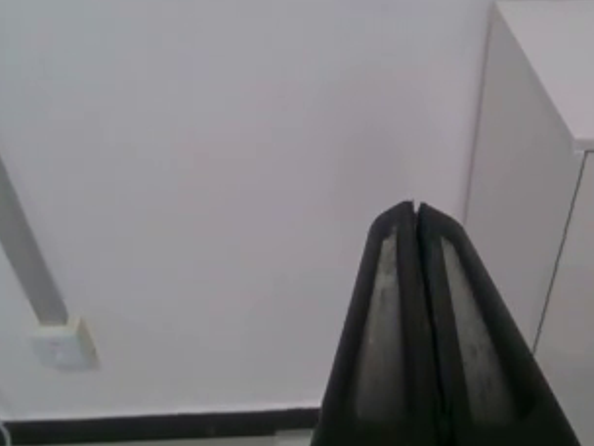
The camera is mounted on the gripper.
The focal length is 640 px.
<question>quick q: point <557, 118> under 940 mm from the cam?</question>
<answer>yes</answer>
<question>Which one is less deep in the scene, point <38, 382> or point <288, 241>?</question>
<answer>point <288, 241></answer>
<question>Judge whether point <485, 44> lies more than 1000 mm away from the camera.</question>
<answer>no</answer>
<question>i need the depth for point <243, 165></question>
<answer>~776 mm</answer>
<question>What depth would a depth sensor at the camera report for point <264, 374>?</question>
<answer>~1026 mm</answer>
<question>How far do you reckon point <557, 118> is from point <264, 374>?</question>
<answer>~693 mm</answer>
<question>If I'm looking through this camera, how far away is point <550, 280>?</question>
<answer>~503 mm</answer>
